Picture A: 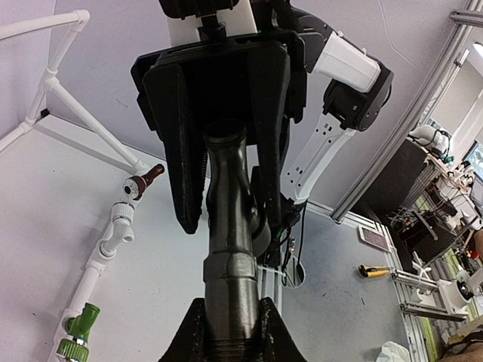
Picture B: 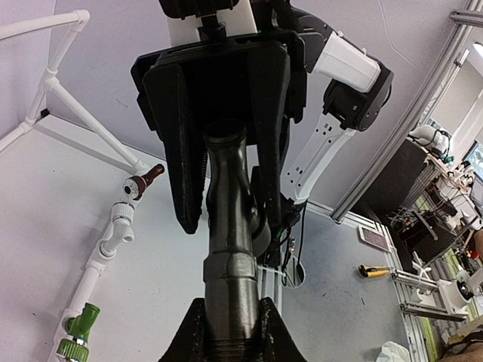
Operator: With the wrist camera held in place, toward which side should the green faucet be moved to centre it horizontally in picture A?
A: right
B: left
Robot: A
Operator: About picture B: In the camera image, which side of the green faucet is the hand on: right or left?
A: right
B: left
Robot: A
